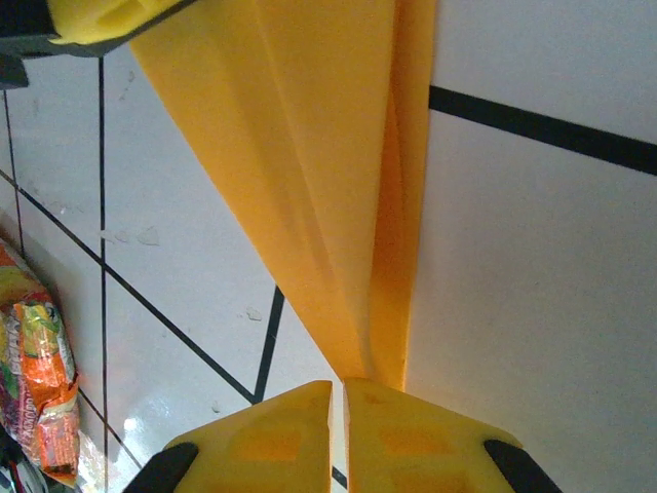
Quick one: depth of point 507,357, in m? 0.076
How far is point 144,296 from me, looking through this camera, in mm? 160
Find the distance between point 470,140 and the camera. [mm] 72
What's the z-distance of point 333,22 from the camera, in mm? 78
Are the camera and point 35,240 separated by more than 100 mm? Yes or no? Yes
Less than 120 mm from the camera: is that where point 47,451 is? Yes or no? No
